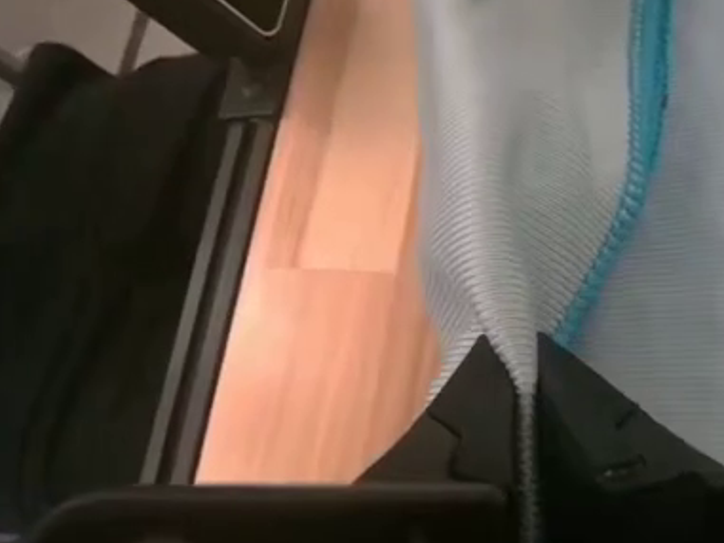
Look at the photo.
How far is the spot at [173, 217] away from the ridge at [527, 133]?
462 mm.

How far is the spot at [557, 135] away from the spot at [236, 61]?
127 mm.

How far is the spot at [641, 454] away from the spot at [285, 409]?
122 mm.

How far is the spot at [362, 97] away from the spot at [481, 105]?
69 mm.

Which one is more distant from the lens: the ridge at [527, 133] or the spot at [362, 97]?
The spot at [362, 97].

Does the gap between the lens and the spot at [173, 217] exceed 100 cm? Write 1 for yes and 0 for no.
0

